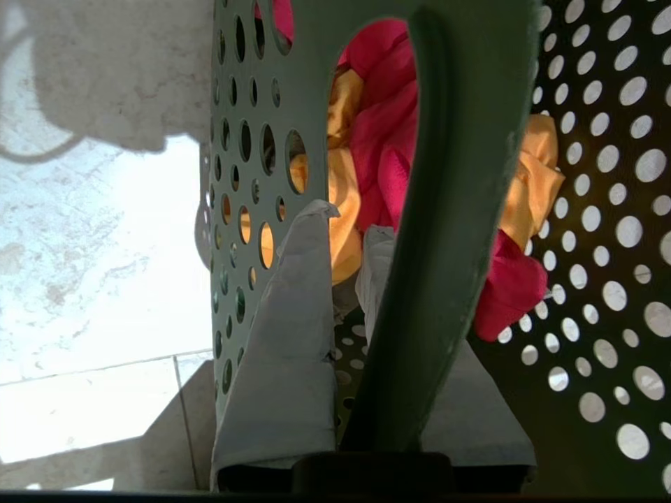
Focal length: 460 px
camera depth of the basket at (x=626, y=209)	22.9 centimetres.
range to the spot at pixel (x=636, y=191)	22.4 centimetres.
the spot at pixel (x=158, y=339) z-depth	41.5 centimetres.
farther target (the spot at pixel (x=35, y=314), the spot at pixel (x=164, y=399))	The spot at pixel (x=164, y=399).
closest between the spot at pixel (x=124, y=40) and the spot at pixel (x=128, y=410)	The spot at pixel (x=124, y=40).
